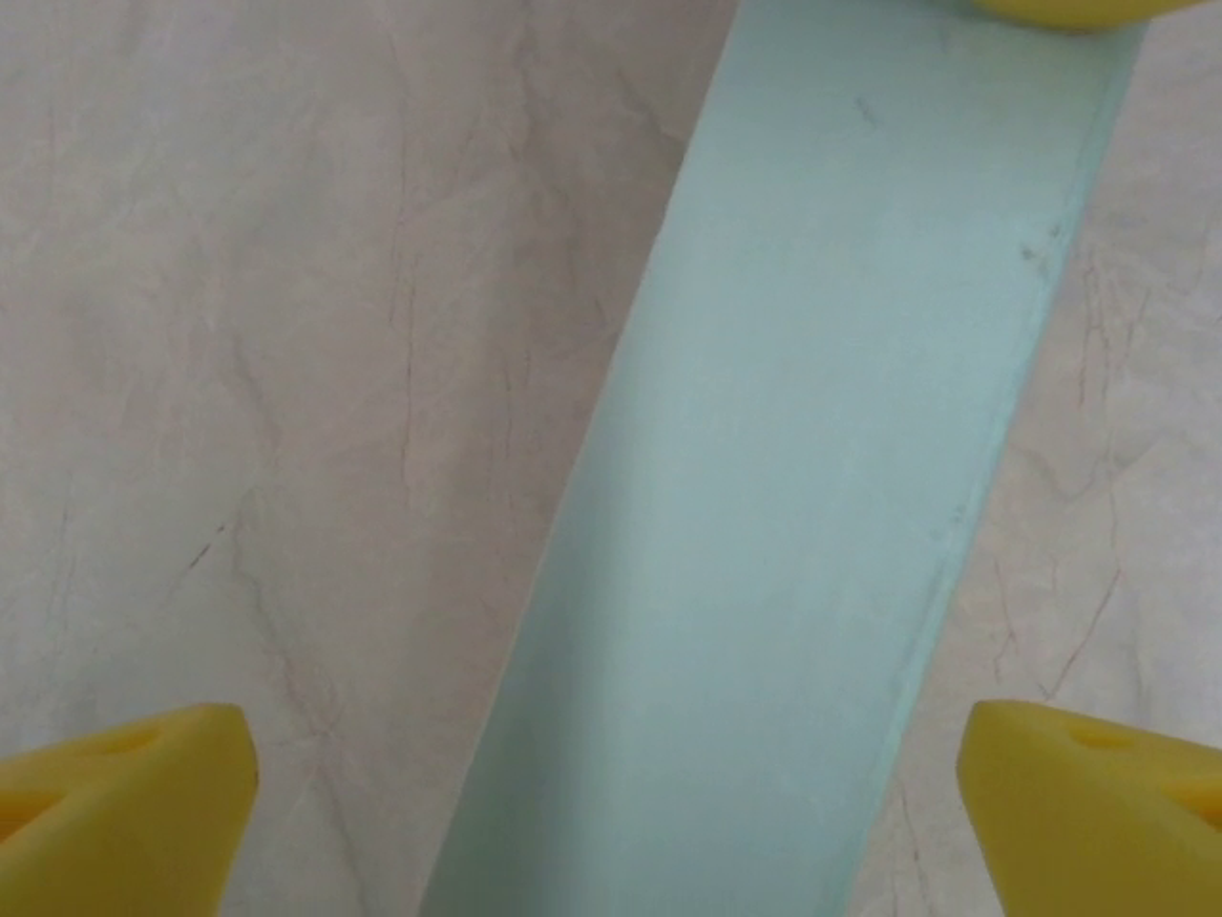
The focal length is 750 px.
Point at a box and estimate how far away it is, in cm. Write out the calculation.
Pixel: (804, 516)
Edges: (598, 406), (971, 536)
Apparent size = sqrt((971 - 598)^2 + (536 - 406)^2) = 395 px
Physical size ≈ 4.2 cm
Distance = focal length * physical size / apparent size = 750 * 4.2 / 395 = 8.0 cm
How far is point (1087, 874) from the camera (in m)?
0.071
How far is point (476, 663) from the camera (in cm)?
19.8
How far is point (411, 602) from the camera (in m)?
0.206
